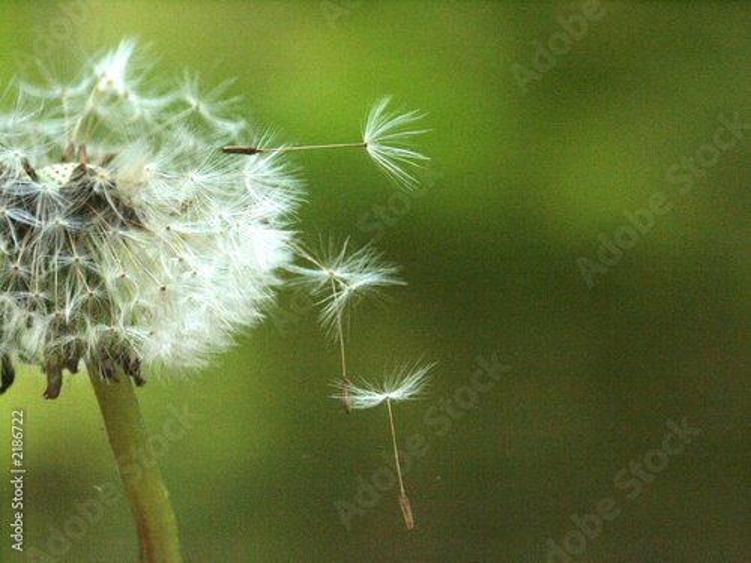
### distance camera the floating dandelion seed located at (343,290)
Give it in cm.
11 cm, roughly.

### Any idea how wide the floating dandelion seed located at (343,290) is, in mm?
Close to 9 mm.

